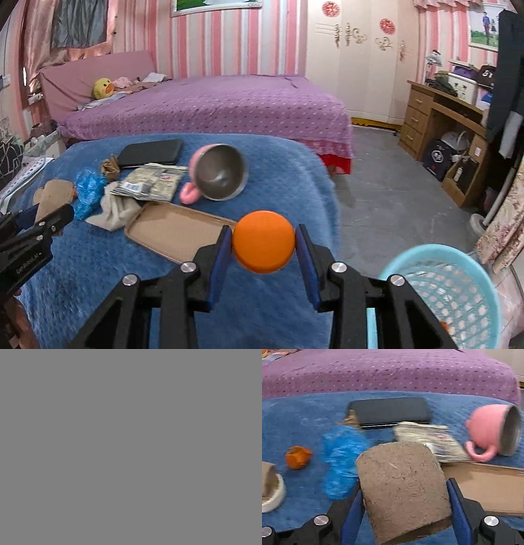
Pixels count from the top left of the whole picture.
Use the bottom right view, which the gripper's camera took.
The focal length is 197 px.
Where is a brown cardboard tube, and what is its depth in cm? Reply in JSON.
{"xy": [404, 491], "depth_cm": 10.1}
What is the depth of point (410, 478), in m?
0.11
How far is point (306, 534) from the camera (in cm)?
6.3
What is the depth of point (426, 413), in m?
0.35
